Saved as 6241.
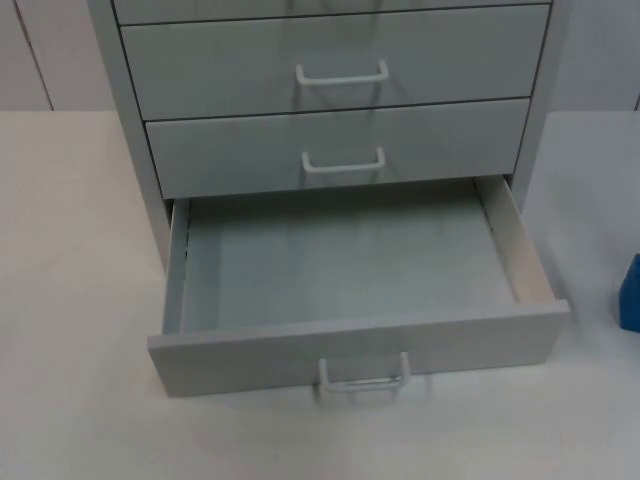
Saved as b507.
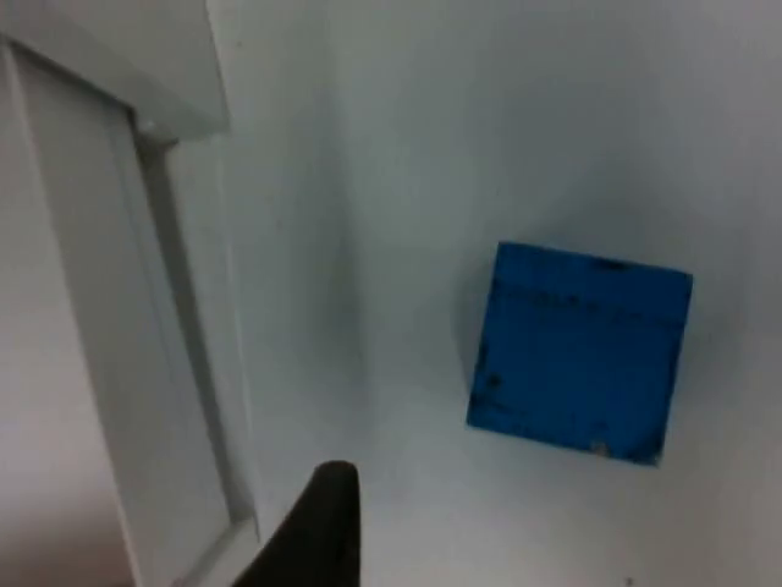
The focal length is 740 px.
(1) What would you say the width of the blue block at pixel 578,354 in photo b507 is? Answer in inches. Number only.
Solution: 2.0
